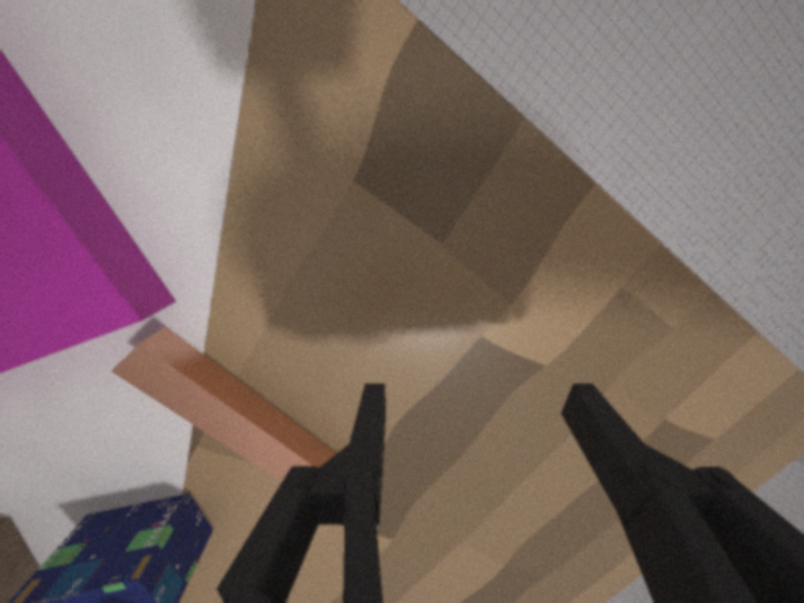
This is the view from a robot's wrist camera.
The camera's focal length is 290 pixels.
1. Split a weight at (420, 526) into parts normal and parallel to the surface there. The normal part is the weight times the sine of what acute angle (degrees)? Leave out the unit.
90
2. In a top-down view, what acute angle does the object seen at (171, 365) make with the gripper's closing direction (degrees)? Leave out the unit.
51
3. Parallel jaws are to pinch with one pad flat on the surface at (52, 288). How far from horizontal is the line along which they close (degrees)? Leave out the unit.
90
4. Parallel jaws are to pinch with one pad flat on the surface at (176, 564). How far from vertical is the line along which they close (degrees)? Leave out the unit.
90
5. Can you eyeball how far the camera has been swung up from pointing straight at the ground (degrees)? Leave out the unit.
21
